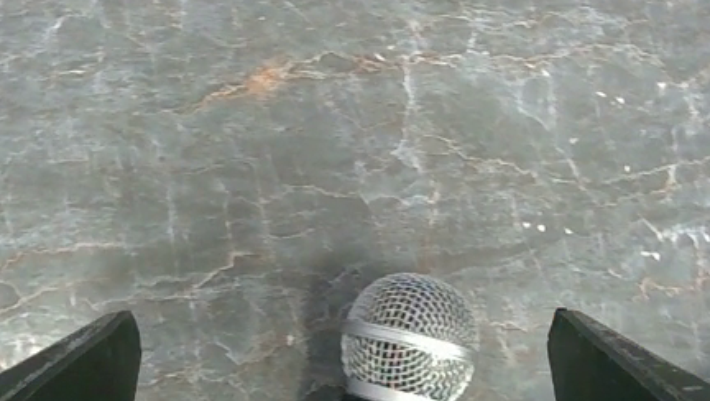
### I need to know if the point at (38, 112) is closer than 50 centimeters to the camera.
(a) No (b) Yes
(b)

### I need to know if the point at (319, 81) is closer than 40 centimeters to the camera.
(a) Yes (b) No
(a)

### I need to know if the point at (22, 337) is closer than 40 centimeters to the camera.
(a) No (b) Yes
(b)

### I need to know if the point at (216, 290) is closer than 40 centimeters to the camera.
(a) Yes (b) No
(a)

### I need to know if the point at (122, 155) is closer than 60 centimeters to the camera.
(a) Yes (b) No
(a)

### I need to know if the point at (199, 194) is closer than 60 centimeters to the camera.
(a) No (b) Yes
(b)

